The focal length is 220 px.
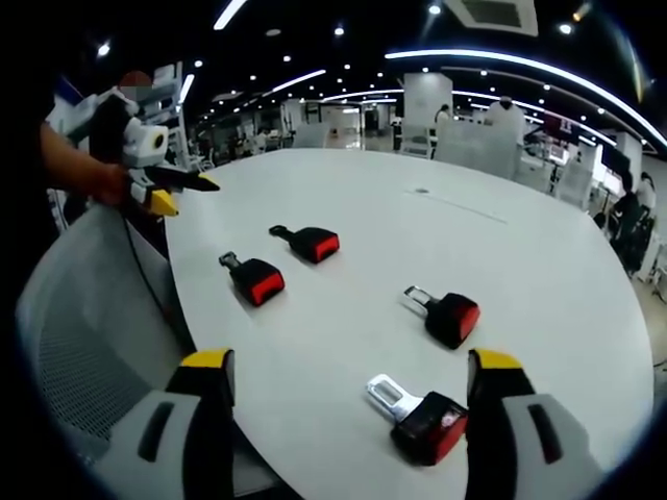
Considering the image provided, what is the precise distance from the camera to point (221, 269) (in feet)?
1.03

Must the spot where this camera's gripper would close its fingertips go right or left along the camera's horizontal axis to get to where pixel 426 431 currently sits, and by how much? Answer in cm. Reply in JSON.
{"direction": "right", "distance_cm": 5.3}

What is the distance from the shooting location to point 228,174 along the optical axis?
1038 millimetres

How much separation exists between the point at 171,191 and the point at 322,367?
1.192 feet

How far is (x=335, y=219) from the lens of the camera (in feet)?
1.42

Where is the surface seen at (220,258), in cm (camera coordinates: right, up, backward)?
(-20.2, -0.5, -33.1)

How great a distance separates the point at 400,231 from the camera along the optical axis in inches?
14.93

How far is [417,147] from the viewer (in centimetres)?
264.6

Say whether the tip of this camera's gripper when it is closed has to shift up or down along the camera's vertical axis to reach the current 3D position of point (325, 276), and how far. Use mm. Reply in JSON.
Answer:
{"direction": "up", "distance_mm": 35}

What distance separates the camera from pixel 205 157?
12.987 ft

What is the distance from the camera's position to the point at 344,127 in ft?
17.90

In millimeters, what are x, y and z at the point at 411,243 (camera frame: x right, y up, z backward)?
(115, 21, -347)

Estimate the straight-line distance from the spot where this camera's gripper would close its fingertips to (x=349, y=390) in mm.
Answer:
62

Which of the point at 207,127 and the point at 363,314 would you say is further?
the point at 207,127

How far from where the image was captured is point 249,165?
3.966 ft

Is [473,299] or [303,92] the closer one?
[473,299]

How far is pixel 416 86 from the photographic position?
3682 mm

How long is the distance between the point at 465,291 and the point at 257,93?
6.94 m

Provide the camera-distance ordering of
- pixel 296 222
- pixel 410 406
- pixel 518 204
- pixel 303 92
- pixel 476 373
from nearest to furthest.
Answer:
pixel 476 373
pixel 410 406
pixel 296 222
pixel 518 204
pixel 303 92

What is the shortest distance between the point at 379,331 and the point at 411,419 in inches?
4.05

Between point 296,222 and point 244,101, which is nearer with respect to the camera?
point 296,222

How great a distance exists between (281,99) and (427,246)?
22.140 feet

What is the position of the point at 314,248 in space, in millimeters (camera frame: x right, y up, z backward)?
(-36, 10, -298)

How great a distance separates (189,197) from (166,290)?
656 millimetres

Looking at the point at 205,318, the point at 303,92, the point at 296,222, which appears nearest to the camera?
the point at 205,318

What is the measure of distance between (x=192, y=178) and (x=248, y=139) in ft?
19.00

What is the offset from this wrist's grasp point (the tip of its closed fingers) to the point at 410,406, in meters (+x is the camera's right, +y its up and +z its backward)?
(0.051, -0.058, -0.014)
